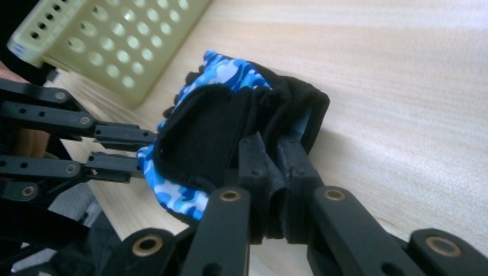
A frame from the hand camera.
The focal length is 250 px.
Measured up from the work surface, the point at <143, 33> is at 4 centimeters.
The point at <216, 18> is 0 centimeters above the work surface.
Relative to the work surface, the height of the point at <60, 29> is 8 centimeters.
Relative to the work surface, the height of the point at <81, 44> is 7 centimeters.
